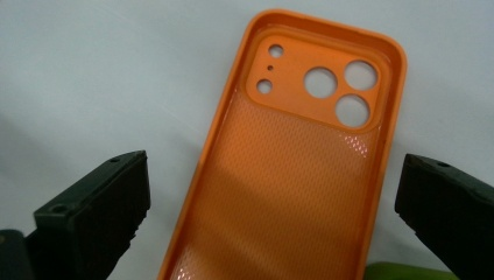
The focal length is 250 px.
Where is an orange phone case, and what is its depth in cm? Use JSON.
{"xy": [302, 175], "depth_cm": 11.6}
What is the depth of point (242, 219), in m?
0.11
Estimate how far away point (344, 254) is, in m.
0.11
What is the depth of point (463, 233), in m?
0.07
